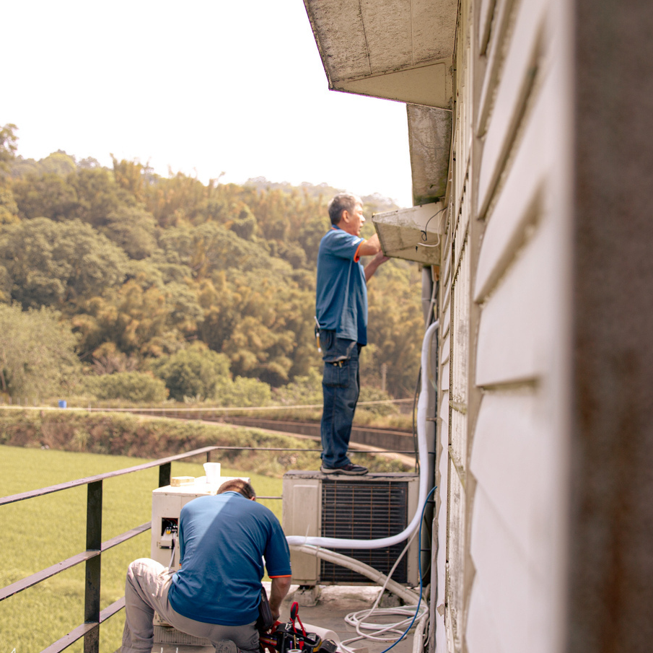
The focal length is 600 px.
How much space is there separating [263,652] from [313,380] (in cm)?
2551

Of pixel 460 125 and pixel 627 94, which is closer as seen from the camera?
pixel 627 94

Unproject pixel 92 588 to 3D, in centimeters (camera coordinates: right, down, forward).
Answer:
(-111, 124, 285)

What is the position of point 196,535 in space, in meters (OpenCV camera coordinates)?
(-0.56, 0.90, 2.59)

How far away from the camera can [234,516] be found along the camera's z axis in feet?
8.54

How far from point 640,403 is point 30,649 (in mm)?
6665

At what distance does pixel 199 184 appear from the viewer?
42.8m

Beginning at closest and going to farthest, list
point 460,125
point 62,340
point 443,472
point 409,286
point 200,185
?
point 460,125 → point 443,472 → point 62,340 → point 409,286 → point 200,185

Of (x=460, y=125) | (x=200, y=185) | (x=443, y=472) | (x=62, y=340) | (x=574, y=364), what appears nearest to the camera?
(x=574, y=364)

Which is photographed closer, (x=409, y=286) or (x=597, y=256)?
(x=597, y=256)

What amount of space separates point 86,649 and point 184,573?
68cm

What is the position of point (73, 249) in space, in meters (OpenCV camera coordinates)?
(-12.65, -3.86, 30.60)

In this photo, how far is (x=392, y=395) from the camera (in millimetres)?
29052

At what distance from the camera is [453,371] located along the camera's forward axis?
1.48 metres

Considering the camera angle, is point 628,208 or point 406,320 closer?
point 628,208

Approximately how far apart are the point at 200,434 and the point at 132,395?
586cm

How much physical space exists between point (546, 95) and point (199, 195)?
43061 mm

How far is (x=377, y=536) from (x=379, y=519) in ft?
0.34

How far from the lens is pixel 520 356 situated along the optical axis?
0.43 meters

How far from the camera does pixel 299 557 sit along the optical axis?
357 cm

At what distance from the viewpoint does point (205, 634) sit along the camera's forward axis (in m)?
2.57

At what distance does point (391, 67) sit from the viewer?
2197 mm

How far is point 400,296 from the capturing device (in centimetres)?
3219
